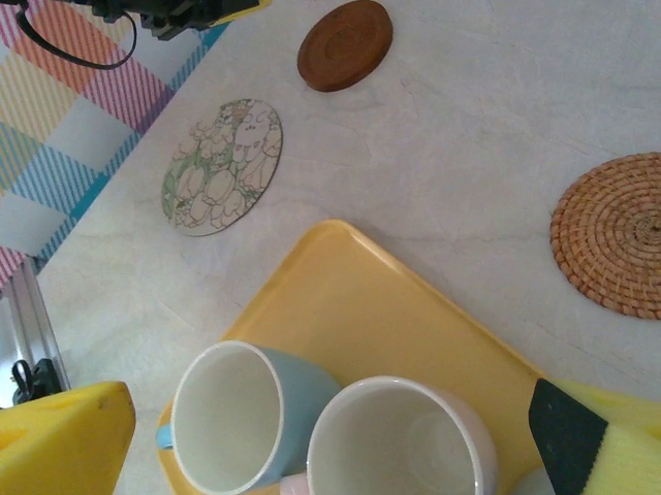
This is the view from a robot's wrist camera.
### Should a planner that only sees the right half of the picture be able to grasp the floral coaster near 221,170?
No.

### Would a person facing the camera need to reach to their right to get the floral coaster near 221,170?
Yes.

